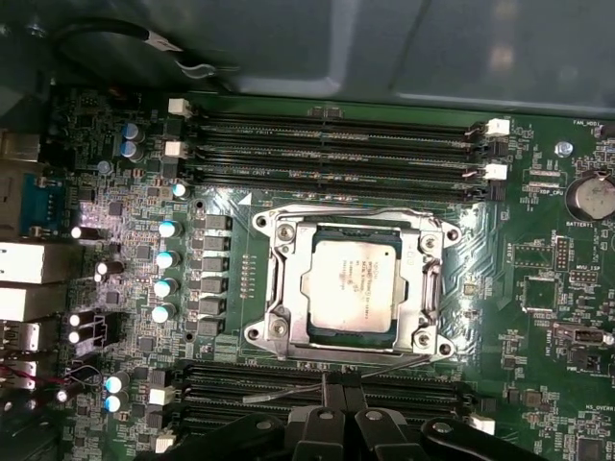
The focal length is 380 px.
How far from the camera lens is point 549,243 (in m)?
0.186

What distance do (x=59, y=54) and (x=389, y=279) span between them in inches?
6.54

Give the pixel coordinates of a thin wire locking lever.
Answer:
(402, 365)

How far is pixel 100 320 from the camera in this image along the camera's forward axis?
183 millimetres

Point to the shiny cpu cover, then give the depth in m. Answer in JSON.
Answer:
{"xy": [423, 279], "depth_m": 0.181}

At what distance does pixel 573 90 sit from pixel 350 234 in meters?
0.116

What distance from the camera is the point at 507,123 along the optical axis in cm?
17.0

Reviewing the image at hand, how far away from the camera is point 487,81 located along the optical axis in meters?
0.161

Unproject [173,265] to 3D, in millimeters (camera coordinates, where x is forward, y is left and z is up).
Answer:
(186, 65, -14)

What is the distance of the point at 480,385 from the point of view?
0.186m

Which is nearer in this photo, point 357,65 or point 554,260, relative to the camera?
point 357,65

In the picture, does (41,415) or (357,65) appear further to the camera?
(41,415)

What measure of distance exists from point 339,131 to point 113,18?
4.09 inches

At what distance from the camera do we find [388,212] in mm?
187

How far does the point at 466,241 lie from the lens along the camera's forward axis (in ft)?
0.614

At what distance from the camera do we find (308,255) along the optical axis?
0.597 ft

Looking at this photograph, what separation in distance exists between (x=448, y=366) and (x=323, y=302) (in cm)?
7.0

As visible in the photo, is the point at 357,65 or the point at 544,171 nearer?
the point at 357,65

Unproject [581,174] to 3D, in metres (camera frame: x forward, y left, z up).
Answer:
(0.186, -0.137, 0.031)
